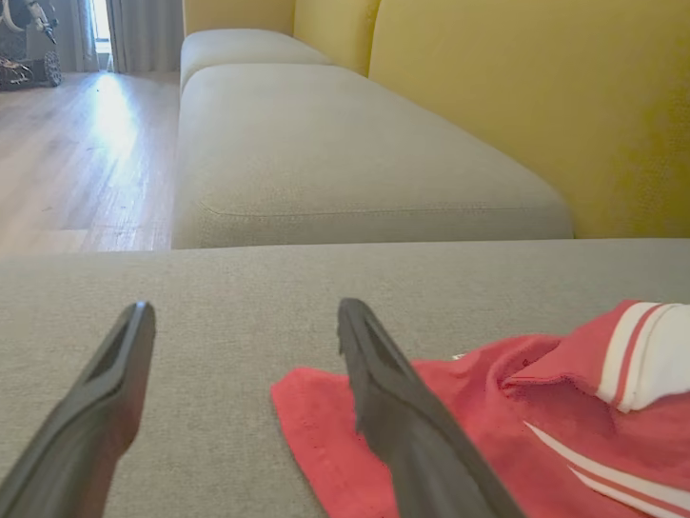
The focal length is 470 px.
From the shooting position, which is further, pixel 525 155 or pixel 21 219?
pixel 21 219

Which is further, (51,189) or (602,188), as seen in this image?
(51,189)

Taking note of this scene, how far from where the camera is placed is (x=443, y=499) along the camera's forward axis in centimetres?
6.4

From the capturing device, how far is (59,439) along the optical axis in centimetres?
6.1

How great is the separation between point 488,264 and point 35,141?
2.00 meters

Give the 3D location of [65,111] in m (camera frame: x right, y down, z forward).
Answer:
(-1.441, -0.779, 2.192)

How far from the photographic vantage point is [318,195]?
0.63 meters

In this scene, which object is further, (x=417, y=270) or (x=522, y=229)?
(x=522, y=229)

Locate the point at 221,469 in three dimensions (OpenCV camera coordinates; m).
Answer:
(-0.060, 0.105, 0.220)

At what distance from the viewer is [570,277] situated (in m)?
0.43

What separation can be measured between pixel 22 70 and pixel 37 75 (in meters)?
0.09

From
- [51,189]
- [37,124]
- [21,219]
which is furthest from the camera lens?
[37,124]

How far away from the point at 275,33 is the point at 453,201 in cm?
211.9

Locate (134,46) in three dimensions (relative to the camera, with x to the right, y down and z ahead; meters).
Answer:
(-1.537, -1.591, 3.229)

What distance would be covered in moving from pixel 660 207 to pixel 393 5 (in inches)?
40.19

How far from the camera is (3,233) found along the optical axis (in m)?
1.09

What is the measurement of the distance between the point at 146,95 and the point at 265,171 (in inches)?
94.81

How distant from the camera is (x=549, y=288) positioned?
40.8 cm

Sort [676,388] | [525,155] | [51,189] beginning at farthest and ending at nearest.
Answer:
[51,189] → [525,155] → [676,388]

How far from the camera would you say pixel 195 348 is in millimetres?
293

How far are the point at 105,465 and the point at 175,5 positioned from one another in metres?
3.83

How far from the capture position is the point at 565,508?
8.41 inches

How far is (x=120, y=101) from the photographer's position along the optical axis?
246.4cm
